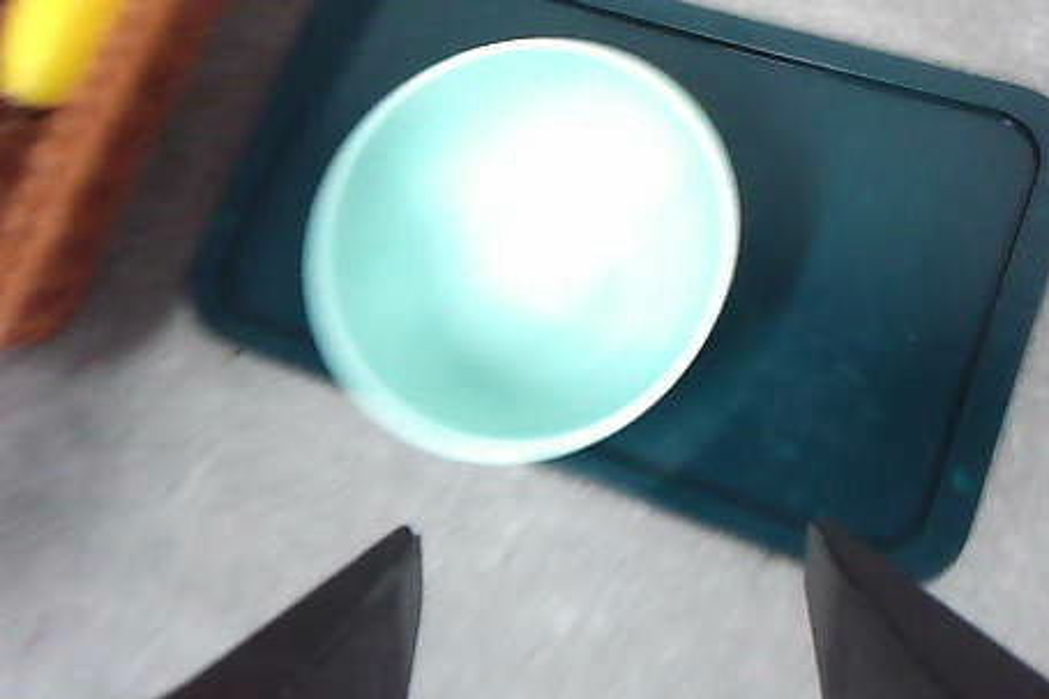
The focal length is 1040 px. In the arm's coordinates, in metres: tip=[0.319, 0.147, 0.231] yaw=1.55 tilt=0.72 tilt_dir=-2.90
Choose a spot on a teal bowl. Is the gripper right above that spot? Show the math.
Teal bowl: at (522, 243)
Going straight down, the gripper lands at: (754, 619)
Offset right in the picture: about -0.071 m
Offset up in the picture: about 0.119 m
Picture right, in the arm's axes = (cos(yaw), sin(yaw)) = (cos(1.55), sin(1.55)) = (0.021, 1.000)
Picture up, in the arm's axes = (-sin(yaw), cos(yaw)) = (-1.000, 0.021)
Move = offset right * picture right + offset up * picture up = -0.071 * (0.021, 1.000) + 0.119 * (-1.000, 0.021) = (-0.120, -0.069) m
Target = tip + move = (0.319, 0.147) + (-0.120, -0.069) = (0.199, 0.078) m
Length of the move = sqrt((-0.120)^2 + (-0.069)^2) = 0.138 m
Lined up (within 0.02 m)? 0.138 >= 0.02, so no
